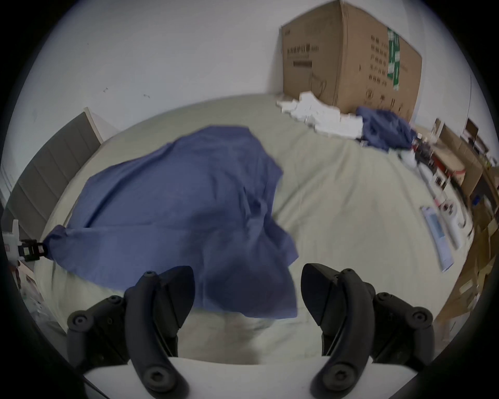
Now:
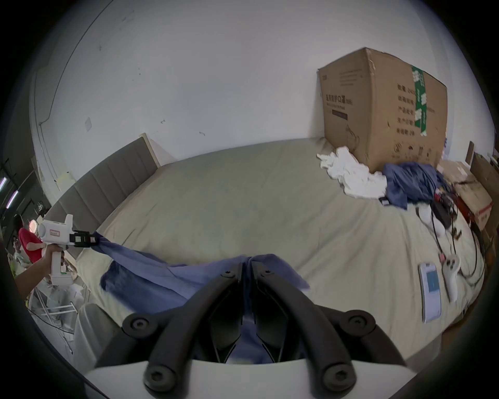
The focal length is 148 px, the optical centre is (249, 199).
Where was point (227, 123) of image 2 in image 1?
[175, 81]
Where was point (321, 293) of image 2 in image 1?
[321, 251]
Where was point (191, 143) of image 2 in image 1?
[135, 109]
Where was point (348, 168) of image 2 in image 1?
[316, 108]
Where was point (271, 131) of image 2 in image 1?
[224, 87]
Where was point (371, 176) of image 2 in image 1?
[343, 116]
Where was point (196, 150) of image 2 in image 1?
[141, 116]
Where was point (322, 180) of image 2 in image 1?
[286, 121]
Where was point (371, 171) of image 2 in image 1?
[343, 112]
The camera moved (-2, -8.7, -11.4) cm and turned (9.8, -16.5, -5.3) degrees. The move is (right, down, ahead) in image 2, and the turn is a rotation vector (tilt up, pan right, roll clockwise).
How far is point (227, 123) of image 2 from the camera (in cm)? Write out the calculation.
In image 1: (175, 81)
Lens distortion: too large to triangulate
Estimated depth ~ 99.8 cm
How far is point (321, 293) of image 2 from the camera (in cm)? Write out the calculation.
In image 1: (321, 251)
Lens distortion: too large to triangulate
Estimated depth ~ 22.9 cm
